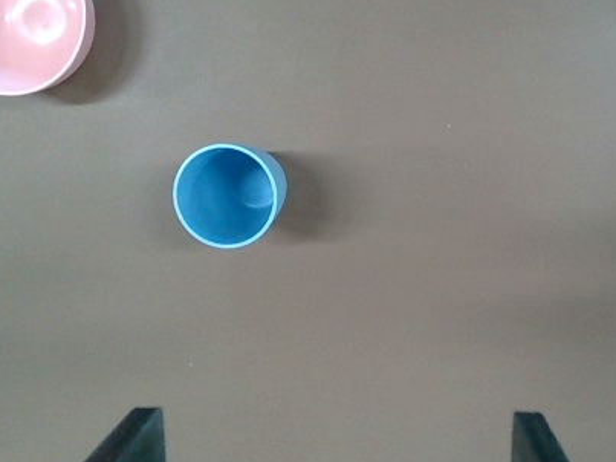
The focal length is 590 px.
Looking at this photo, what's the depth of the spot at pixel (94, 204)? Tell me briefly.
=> Somewhere near 58.3 centimeters.
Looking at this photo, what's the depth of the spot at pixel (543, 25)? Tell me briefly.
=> Somewhere near 49.3 centimeters.
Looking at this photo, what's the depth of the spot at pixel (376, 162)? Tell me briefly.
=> Somewhere near 53.7 centimeters.
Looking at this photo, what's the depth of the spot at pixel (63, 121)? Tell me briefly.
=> Somewhere near 57.2 centimeters.
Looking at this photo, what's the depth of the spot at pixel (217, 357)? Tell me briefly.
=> Somewhere near 59.5 centimeters.
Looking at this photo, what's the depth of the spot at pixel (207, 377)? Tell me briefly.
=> Somewhere near 60.1 centimeters.
